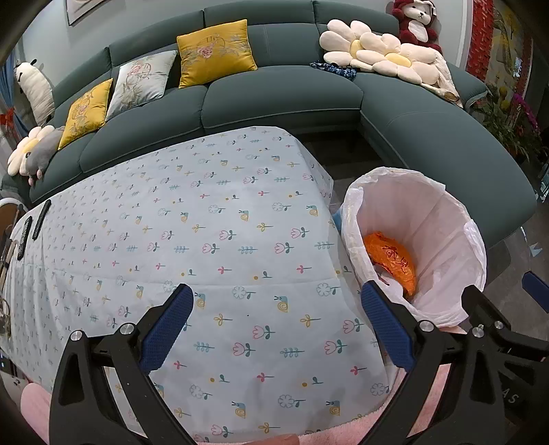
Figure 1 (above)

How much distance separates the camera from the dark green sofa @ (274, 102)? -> Roughly 74.2 cm.
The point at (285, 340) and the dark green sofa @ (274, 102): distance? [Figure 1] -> I get 80.9 cm.
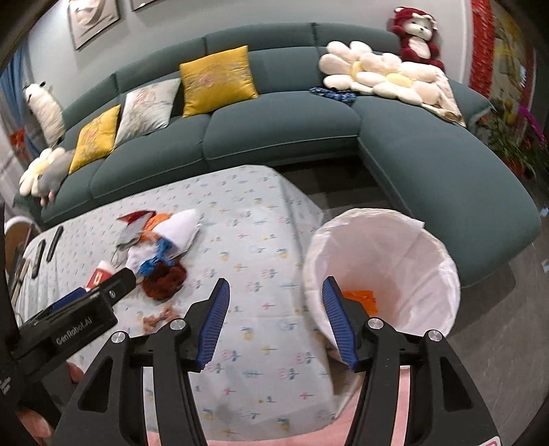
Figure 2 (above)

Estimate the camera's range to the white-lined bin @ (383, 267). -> It's roughly 41.3 cm from the lens.
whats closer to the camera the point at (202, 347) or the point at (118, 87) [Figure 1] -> the point at (202, 347)
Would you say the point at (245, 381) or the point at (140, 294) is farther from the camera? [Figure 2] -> The point at (140, 294), by depth.
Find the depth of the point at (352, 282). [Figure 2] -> 44.6 cm.
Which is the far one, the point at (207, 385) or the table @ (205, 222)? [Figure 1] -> I'd go with the table @ (205, 222).
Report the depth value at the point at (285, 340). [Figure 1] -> Around 20.0 cm.
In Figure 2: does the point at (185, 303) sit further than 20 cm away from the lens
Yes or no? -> Yes
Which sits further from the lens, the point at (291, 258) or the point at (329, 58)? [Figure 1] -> The point at (329, 58).
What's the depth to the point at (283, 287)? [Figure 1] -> Close to 23.7 cm.
